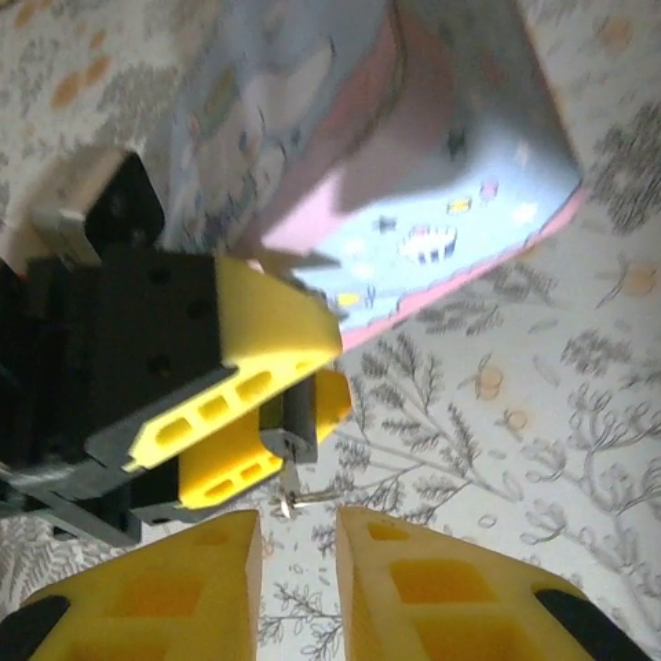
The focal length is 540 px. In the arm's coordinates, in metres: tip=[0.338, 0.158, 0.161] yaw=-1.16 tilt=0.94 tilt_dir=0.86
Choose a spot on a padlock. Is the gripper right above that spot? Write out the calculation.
Padlock: pixel (291, 417)
Where the gripper would land: (488, 535)
Gap right in the image ≈ -0.026 m
Gap up in the image ≈ 0.031 m
Image right, in the arm's axes = (cos(yaw), sin(yaw)) = (cos(-1.16), sin(-1.16)) = (0.399, -0.917)
Image up, in the arm's axes = (-sin(yaw), cos(yaw)) = (0.917, 0.399)
Move = gap right × image right + gap up × image up = -0.026 × (0.399, -0.917) + 0.031 × (0.917, 0.399) = (0.018, 0.036) m
Goal = tip + move = (0.338, 0.158) + (0.018, 0.036) = (0.356, 0.194) m
Length of the move = √(0.018² + 0.036²) = 0.040 m
Lined up (within 0.02 m)? 0.040 ≥ 0.02, so no
